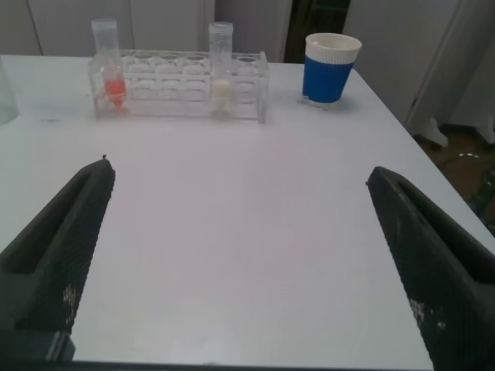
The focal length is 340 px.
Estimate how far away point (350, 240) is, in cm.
30.1
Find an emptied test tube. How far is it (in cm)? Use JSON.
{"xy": [221, 29], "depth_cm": 41.4}
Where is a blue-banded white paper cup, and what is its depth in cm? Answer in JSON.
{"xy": [333, 47], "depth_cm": 48.2}
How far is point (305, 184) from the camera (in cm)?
36.3
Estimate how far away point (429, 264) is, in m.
0.086
